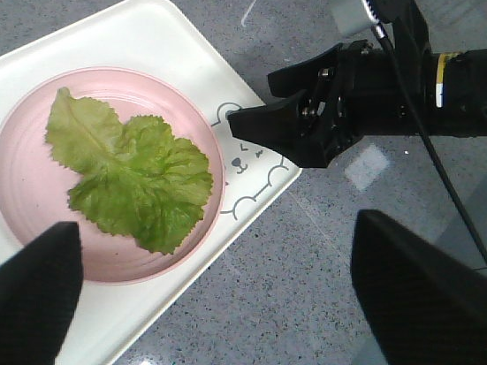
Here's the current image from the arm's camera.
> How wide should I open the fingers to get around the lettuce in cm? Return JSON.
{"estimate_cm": 14}
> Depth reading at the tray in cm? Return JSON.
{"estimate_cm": 46}
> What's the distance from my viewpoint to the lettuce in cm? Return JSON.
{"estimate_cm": 38}
